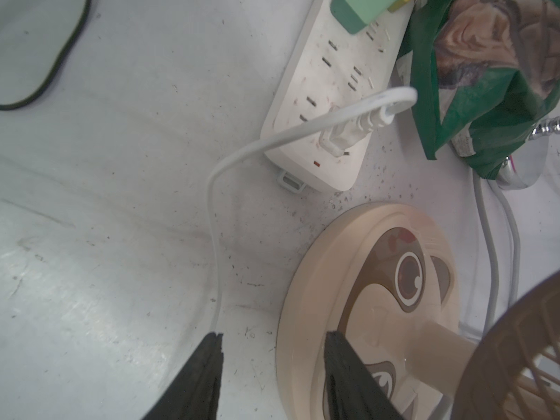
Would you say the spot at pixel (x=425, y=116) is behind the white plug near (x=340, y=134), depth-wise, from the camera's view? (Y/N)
Y
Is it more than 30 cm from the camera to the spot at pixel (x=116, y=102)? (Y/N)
N
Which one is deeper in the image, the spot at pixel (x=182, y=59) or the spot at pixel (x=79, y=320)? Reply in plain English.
That's the spot at pixel (x=182, y=59).
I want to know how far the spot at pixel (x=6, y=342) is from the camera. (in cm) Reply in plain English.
The camera is 10.9 cm from the spot at pixel (x=6, y=342).
